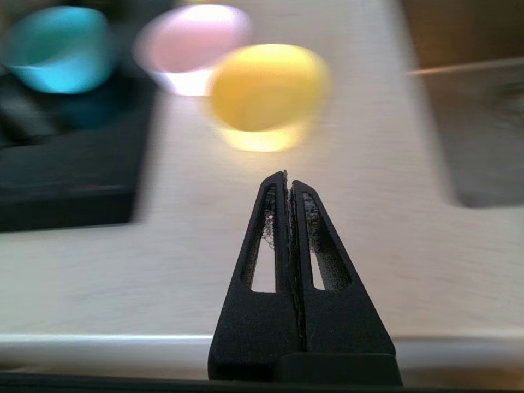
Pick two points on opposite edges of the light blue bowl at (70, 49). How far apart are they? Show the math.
True size: about 14.3 cm
Opposite edges: (6, 47), (112, 51)
Apparent size = sqrt((112 - 6)^2 + (51 - 47)^2) = 106 px
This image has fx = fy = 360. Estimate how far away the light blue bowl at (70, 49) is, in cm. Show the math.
Distance = focal length * true size / apparent size = 360 * 14.3 / 106 = 48.6 cm
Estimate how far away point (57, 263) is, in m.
0.359
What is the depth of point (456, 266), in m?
0.284
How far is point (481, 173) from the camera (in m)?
0.323
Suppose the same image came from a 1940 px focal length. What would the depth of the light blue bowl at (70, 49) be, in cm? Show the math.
Distance = focal length * true size / apparent size = 1940 * 14.3 / 106 = 261.7 cm
